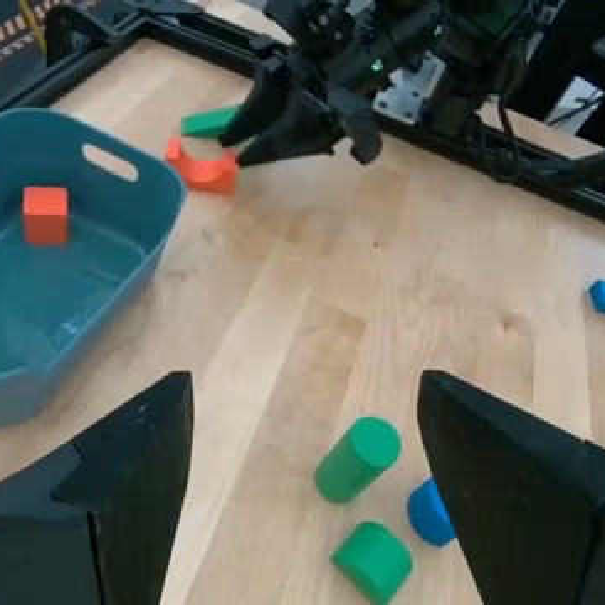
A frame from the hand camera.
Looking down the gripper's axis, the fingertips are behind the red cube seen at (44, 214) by 28.7 cm.
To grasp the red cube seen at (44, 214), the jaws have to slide left.
